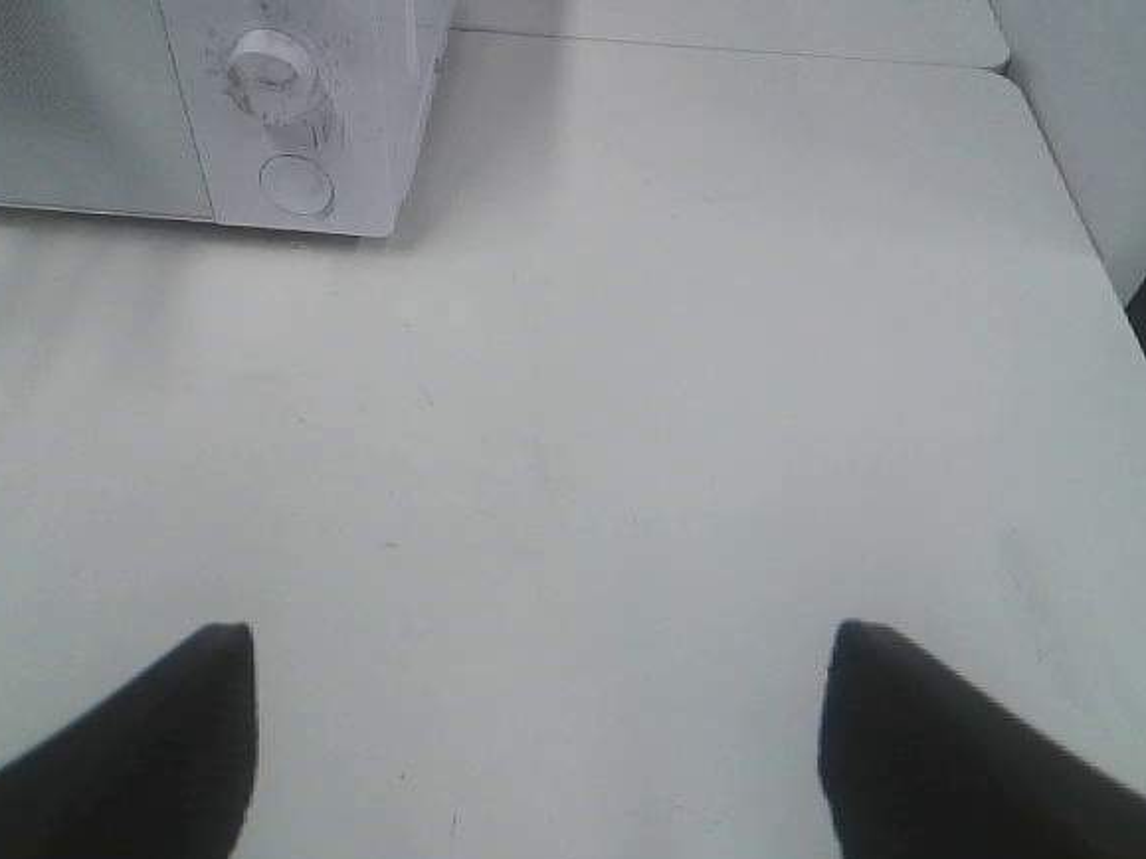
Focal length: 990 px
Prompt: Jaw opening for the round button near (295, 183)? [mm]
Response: Approximately 35 mm.

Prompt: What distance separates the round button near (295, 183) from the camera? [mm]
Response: Approximately 493 mm.

